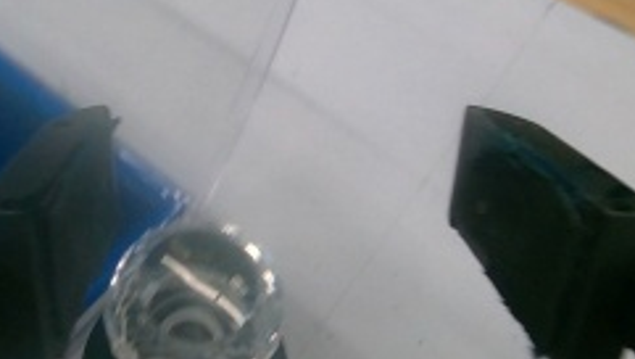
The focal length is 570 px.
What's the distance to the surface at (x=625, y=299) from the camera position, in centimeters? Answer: 7.9 cm
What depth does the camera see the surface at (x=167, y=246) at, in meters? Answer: 0.111 m
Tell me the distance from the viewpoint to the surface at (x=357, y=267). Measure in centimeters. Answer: 19.7 cm
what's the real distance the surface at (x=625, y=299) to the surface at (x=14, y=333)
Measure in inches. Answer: 3.1 in
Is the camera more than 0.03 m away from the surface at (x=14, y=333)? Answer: Yes
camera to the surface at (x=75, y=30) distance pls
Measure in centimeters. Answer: 22.4 cm
